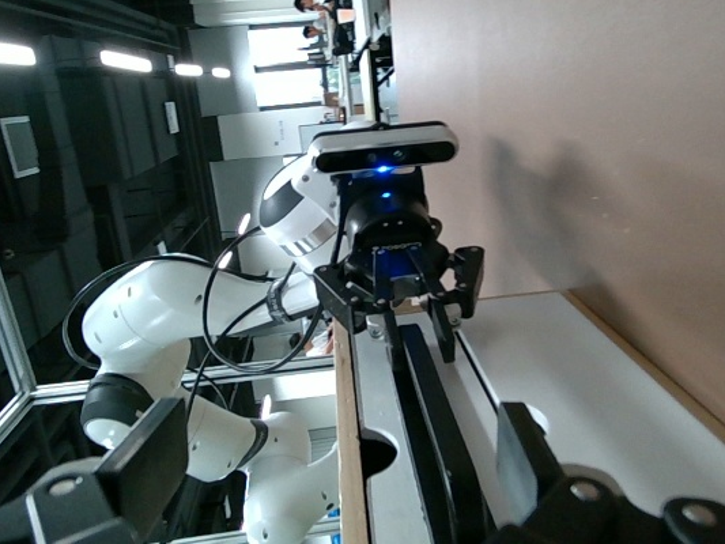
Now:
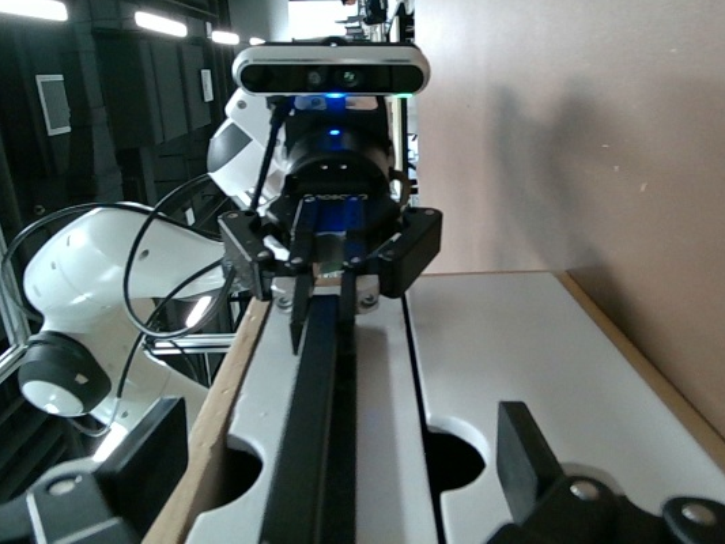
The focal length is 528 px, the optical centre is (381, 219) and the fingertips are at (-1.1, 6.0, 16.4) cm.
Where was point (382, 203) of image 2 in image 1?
[432, 246]
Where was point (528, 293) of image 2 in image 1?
[545, 310]
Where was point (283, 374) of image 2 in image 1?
[385, 384]
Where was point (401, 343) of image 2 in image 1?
[461, 355]
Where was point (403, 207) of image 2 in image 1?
[448, 248]
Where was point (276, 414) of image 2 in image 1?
[391, 412]
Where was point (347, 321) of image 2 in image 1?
[442, 340]
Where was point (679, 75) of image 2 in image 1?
[649, 156]
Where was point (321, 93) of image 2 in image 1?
[376, 168]
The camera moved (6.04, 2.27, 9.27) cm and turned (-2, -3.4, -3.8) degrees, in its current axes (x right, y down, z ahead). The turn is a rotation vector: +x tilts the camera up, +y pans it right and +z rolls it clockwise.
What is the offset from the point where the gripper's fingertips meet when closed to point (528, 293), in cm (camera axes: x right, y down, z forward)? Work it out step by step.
Same point in image 1: (545, 310)
Lens distortion: small
With the camera's turn undone = (545, 310) rotated by (2, 3.4, 3.8) degrees = (573, 305)
Parallax in x = 573 - 528 = 45 px
Pixels from centre = 573 - 381 = 192 px
Depth = (focal length * move right - pixels from centre * move ahead) / parallax = (528 * 6.04 - 192 * 9.27) / 45 = (3189.12 - 1779.84) / 45 = 1409.28 / 45 = 31.3 cm
Right of the camera = (x - centre x) * depth / focal length = (528 - 381) * 31.3 / 528 = 8.7 cm
Down from the camera = (y - centre y) * depth / focal length = (293 - 219) * 31.3 / 528 = 4.4 cm
From the fingertips = (right, down, depth) - fingertips = (8.7, 4.4, 31.3) - (-1.1, 6.0, 16.4) = (9.8, -1.6, 14.9) cm
Would the fingertips close on that exact spot? no
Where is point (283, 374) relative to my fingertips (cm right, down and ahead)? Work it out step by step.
Same point in image 1: (385, 384)
Lens distortion: small
With the camera's turn undone = (385, 384) rotated by (2, 3.4, 3.8) degrees = (406, 365)
Parallax in x = 406 - 283 = 123 px
Pixels from centre = 406 - 381 = 25 px
Depth = (focal length * move right - pixels from centre * move ahead) / parallax = (528 * 6.04 - 25 * 9.27) / 123 = (3189.12 - 231.75) / 123 = 2957.37 / 123 = 24.0 cm
Right of the camera = (x - centre x) * depth / focal length = (283 - 381) * 24.0 / 528 = -4.5 cm
Down from the camera = (y - centre y) * depth / focal length = (374 - 219) * 24.0 / 528 = 7.0 cm
From the fingertips = (right, down, depth) - fingertips = (-4.5, 7.0, 24.0) - (-1.1, 6.0, 16.4) = (-3.4, 1.0, 7.6) cm
Would the fingertips close on that exact spot? no
